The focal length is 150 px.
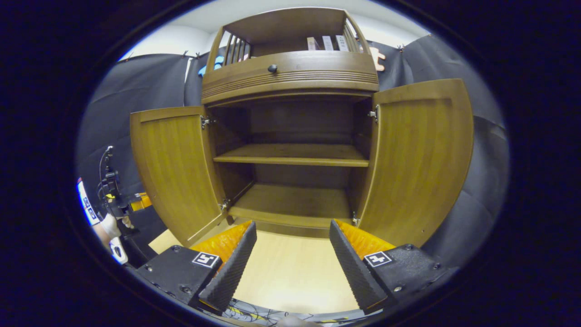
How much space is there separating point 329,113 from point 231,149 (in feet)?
1.665

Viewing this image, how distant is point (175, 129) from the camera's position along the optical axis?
1.048 ft

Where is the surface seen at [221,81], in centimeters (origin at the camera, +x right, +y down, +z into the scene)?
(-23.6, -32.3, 36.2)

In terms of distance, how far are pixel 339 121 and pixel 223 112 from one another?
541 mm

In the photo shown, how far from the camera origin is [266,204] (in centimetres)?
65.8

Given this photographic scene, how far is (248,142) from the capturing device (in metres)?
0.775

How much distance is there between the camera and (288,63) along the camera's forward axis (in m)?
0.311

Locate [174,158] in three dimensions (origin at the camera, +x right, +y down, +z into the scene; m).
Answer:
(-0.354, -0.029, 0.333)

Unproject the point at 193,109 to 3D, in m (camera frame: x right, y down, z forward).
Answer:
(-0.330, -0.218, 0.365)

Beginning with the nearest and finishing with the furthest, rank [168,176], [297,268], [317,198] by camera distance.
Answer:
[168,176] < [297,268] < [317,198]

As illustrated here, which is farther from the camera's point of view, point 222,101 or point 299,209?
point 299,209

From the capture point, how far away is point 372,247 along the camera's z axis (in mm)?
82

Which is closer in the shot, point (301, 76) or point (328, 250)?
point (301, 76)

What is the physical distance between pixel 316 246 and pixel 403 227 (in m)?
0.389

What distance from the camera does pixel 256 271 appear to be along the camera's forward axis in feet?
1.234

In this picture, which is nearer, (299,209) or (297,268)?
(297,268)

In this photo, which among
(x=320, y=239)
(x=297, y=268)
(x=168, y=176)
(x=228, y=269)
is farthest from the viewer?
(x=320, y=239)

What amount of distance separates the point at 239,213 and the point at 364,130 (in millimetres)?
620

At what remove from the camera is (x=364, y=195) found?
40.2cm

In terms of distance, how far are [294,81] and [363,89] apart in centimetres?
18.4

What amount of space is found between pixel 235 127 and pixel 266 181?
410mm

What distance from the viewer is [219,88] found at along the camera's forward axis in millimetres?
372

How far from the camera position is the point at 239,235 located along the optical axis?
0.111 m
